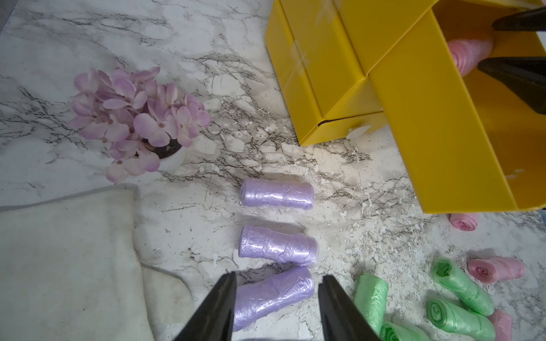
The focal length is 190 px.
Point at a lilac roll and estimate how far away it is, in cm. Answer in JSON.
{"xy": [262, 243], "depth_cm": 23.0}
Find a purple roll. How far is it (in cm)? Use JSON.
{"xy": [262, 297], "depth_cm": 21.6}
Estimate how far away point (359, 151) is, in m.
0.358
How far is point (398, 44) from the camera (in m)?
0.152
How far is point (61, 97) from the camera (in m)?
0.232
